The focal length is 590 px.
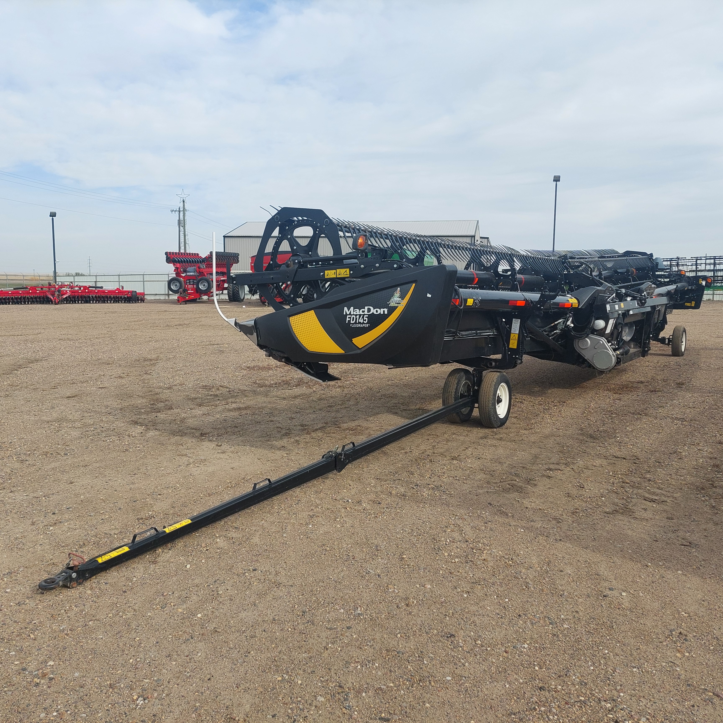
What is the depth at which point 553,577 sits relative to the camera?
10.8ft

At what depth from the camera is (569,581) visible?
3.26 meters

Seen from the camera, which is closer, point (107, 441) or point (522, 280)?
point (107, 441)

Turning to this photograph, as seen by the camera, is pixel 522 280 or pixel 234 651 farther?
pixel 522 280

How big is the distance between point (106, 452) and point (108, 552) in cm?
240

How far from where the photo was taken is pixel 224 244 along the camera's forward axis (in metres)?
45.2

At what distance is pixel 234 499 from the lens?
155 inches

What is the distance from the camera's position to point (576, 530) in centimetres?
390

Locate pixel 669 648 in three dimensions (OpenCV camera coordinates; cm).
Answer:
(141, 131, 269)

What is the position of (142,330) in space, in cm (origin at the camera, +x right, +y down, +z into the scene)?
(-648, -93, 1739)

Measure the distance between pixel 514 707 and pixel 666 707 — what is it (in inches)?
23.8

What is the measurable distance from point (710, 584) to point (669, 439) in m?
3.09

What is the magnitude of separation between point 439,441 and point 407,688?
3.62 metres

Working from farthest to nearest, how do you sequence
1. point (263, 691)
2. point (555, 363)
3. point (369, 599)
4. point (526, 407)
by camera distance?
point (555, 363), point (526, 407), point (369, 599), point (263, 691)

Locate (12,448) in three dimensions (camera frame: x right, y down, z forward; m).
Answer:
(-3.35, 0.83, 5.64)

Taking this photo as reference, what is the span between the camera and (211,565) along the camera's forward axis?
11.2 feet

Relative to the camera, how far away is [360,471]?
502cm

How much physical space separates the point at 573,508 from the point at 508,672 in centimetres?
197

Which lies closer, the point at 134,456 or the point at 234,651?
the point at 234,651

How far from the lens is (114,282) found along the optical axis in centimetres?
4788

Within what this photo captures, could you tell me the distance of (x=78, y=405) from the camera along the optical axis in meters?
7.52

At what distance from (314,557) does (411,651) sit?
3.28 ft

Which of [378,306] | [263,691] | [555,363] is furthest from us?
[555,363]
